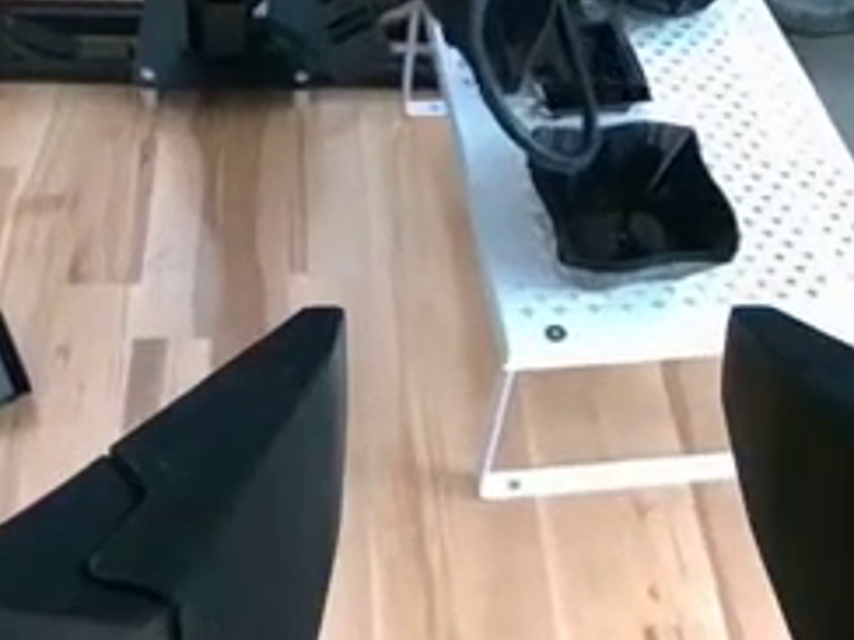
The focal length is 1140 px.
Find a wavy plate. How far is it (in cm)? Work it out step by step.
Location: (635, 208)
Edge pixels: (553, 232), (713, 179)
Span in the image = sqrt((713 - 553)^2 + (232 - 179)^2) = 169 px
Physical span ≈ 8.3 cm
Depth = focal length * physical span / span in the image = 1140 * 8.3 / 169 = 56.0 cm
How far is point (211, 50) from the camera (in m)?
0.801
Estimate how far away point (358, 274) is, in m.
0.710
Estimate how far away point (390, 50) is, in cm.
85.2
